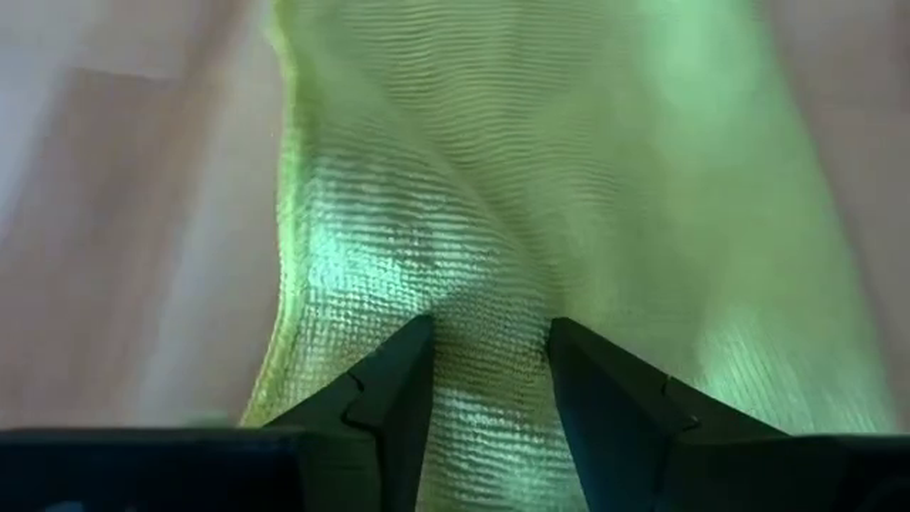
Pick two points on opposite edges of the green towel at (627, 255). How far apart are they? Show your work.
Actual size ≈ 15.3 cm
Endpoints: (280, 255), (849, 255)
Size in pixels = 849 − 280 = 569 px
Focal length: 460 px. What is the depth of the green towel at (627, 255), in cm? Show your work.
Depth = focal length × actual size / size in pixels = 460 × 15.3 / 569 = 12.4 cm
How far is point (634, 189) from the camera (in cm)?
12.6
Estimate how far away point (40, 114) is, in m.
0.12
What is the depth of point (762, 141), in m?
0.14
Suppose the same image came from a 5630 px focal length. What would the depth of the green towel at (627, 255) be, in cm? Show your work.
Depth = focal length × actual size / size in pixels = 5630 × 15.3 / 569 = 151.4 cm
